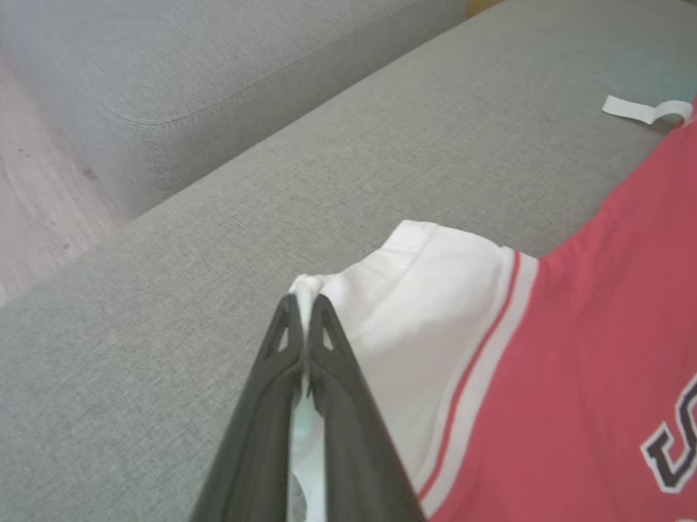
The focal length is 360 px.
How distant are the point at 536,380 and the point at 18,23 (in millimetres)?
735

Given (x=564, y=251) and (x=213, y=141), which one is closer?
(x=564, y=251)

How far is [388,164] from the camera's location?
25.8 centimetres

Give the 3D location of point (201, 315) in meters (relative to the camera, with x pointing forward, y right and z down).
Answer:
(0.189, -0.082, 0.030)

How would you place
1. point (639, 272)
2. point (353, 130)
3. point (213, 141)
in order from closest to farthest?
point (639, 272) < point (353, 130) < point (213, 141)

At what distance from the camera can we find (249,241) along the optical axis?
0.720 feet

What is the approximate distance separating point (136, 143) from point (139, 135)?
10 mm

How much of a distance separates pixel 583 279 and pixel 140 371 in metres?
0.234

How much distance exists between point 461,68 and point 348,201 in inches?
7.46

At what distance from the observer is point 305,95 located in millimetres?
412

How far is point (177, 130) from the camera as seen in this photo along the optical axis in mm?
349

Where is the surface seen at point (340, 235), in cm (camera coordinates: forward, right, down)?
(22.1, -0.6, -1.6)

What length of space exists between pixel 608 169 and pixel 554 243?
0.277 ft

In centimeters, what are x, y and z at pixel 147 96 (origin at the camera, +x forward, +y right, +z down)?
(34.6, -20.7, -17.0)

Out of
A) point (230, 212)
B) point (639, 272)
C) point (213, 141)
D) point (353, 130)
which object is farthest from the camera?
point (213, 141)

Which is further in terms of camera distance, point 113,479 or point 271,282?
point 271,282

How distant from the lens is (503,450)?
0.496 feet

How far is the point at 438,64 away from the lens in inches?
13.45

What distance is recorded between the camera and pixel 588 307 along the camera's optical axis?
18.7 centimetres

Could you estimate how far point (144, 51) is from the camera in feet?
1.198

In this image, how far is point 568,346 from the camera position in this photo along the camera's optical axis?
17.6cm

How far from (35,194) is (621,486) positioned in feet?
3.216
